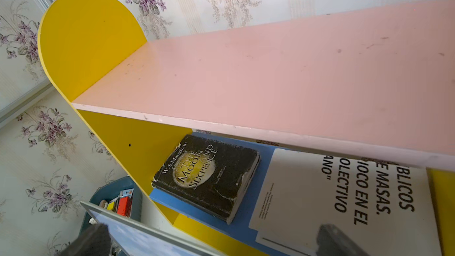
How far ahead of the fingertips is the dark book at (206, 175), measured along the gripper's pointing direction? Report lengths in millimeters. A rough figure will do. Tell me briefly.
308 mm forward.
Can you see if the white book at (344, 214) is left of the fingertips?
Nope.
